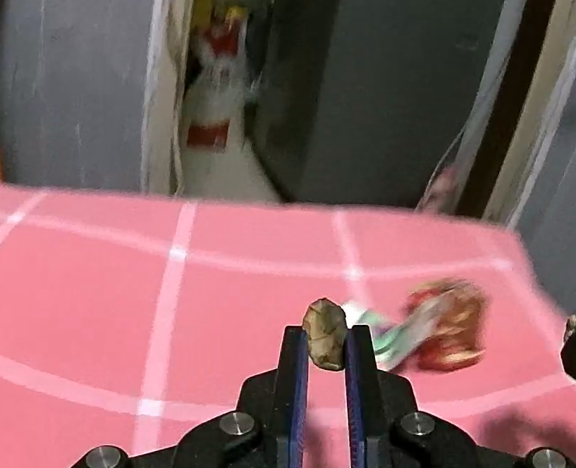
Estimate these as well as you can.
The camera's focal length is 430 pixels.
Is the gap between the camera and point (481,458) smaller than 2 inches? No.
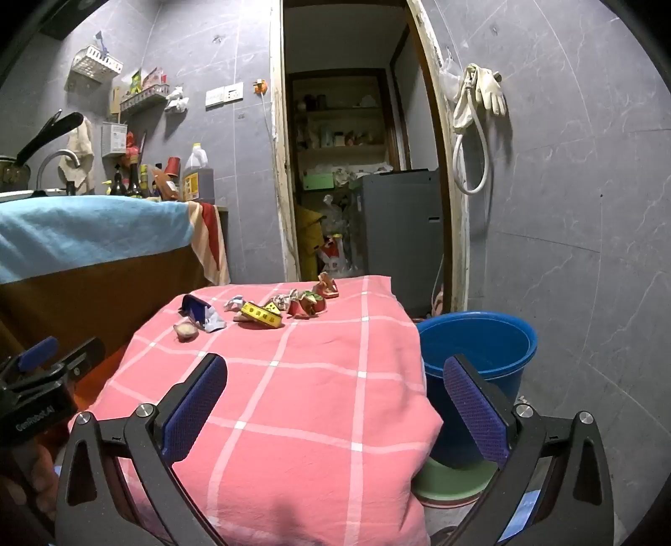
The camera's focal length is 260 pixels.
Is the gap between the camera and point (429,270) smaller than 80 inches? Yes.
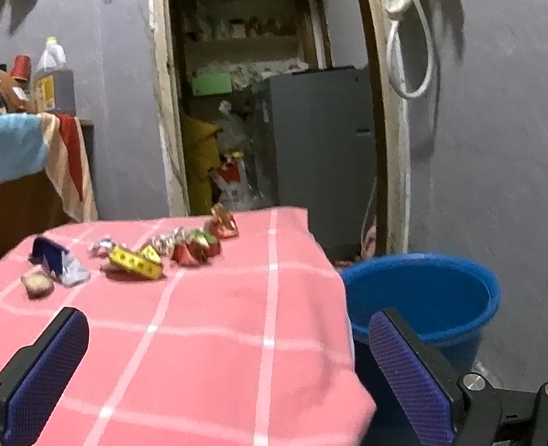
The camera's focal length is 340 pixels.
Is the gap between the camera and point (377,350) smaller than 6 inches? Yes.
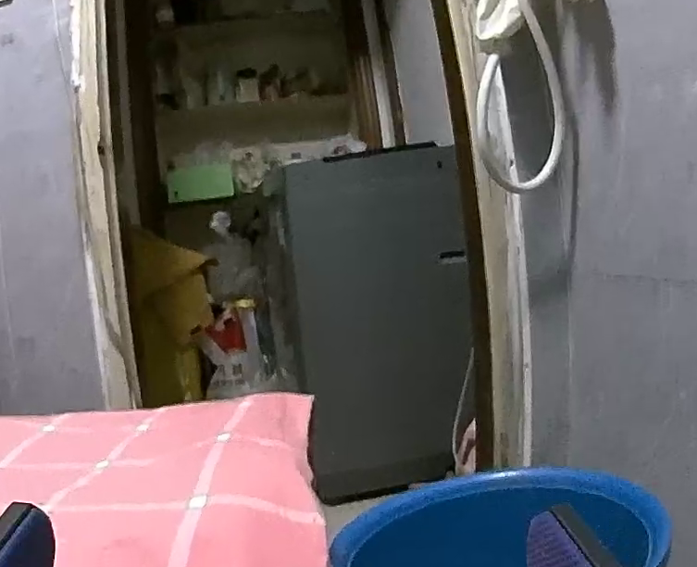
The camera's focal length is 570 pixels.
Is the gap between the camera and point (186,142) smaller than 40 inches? No.
